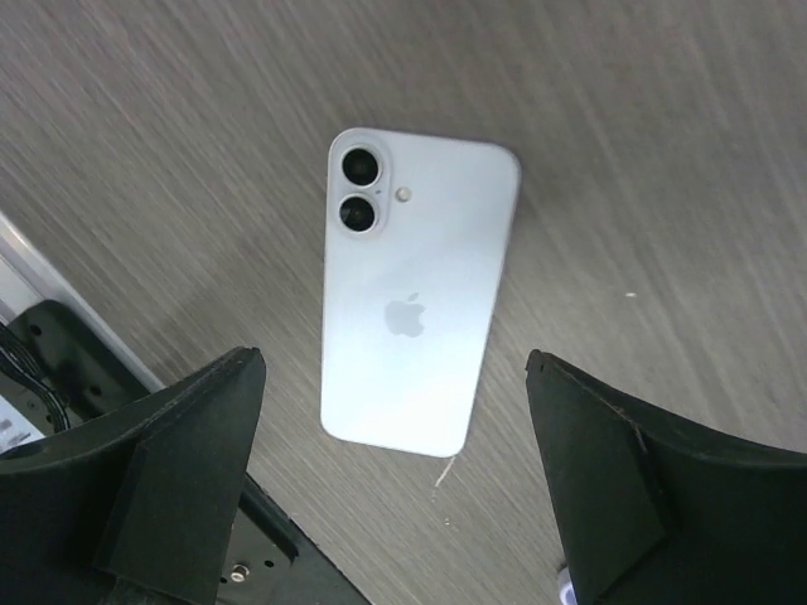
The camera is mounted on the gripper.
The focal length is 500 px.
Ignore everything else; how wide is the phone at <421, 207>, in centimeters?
Roughly 7.1 cm

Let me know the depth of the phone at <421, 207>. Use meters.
Roughly 0.187 m

